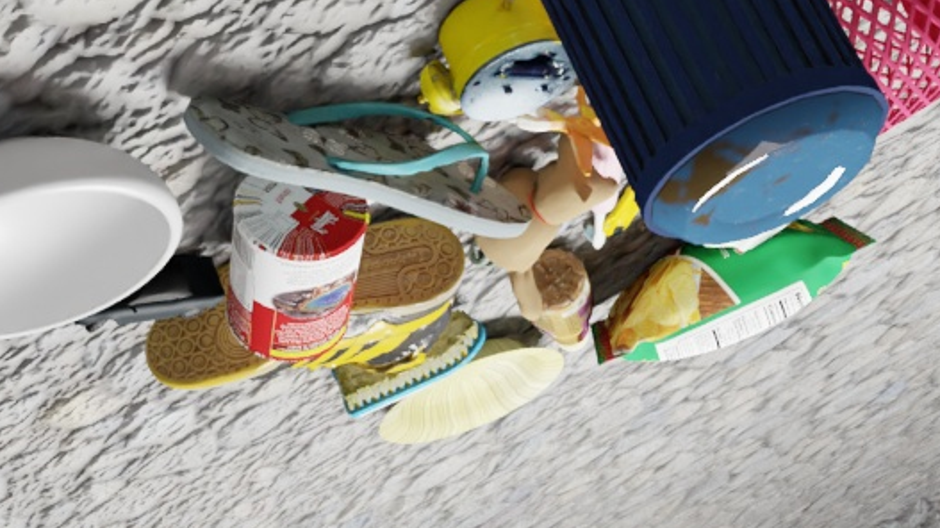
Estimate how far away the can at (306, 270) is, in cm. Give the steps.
Edges: (305, 188), (272, 359)
Physical size ≈ 11.7 cm
Apparent size = √((305 - 272)² + (359 - 188)²) = 174 px
Focal length ≈ 1640 px
Distance = focal length · physical size / apparent size = 1640 · 11.7 / 174 = 110.3 cm
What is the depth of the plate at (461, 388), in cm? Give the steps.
Edges: (398, 443), (548, 347)
Physical size ≈ 16.7 cm
Apparent size = √((548 - 398)² + (443 - 347)²) = 178 px
Distance = focal length · physical size / apparent size = 1640 · 16.7 / 178 = 153.9 cm
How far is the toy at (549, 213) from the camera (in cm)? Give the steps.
Edges: (601, 146), (514, 295)
Physical size ≈ 12.6 cm
Apparent size = √((601 - 514)² + (295 - 146)²) = 173 px
Distance = focal length · physical size / apparent size = 1640 · 12.6 / 173 = 119.4 cm
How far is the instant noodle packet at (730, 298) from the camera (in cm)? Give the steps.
Edges: (595, 322), (844, 266)
Physical size ≈ 22.7 cm
Apparent size = √((844 - 595)² + (322 - 266)²) = 255 px
Distance = focal length · physical size / apparent size = 1640 · 22.7 / 255 = 146.0 cm
